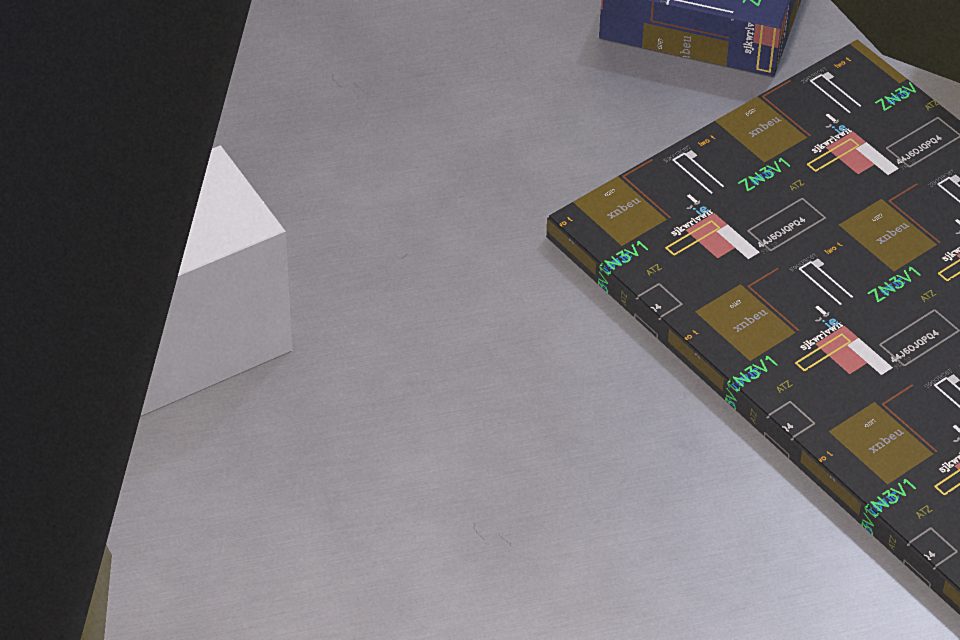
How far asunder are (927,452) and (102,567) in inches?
12.67

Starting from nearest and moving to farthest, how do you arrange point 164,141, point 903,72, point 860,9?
point 860,9, point 164,141, point 903,72

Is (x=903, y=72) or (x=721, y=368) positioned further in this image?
(x=903, y=72)

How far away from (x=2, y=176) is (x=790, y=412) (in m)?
0.458

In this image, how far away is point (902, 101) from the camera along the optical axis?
1.188 meters

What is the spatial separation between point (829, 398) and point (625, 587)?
0.112 m

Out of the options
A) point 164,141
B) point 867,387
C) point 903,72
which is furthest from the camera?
point 903,72

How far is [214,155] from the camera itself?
3.560 ft

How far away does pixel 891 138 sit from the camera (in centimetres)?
117.4

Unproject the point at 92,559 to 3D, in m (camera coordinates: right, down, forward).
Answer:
(-0.110, 0.068, 0.822)

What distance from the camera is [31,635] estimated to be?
2.712 ft

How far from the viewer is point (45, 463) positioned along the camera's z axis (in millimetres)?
763

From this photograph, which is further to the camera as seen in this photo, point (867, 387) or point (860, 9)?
point (867, 387)

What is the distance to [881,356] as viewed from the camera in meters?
1.097

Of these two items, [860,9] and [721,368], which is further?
[721,368]

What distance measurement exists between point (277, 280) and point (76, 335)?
0.353 meters

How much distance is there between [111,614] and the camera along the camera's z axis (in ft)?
3.371

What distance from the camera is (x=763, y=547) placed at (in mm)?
1051

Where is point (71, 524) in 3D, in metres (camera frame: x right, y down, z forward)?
(-0.111, 0.056, 0.792)

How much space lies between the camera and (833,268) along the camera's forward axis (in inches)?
44.34

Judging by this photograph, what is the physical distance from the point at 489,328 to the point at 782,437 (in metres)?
0.124

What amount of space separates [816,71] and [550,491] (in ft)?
0.788

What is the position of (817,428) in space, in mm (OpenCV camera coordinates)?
(125, 40, 1073)
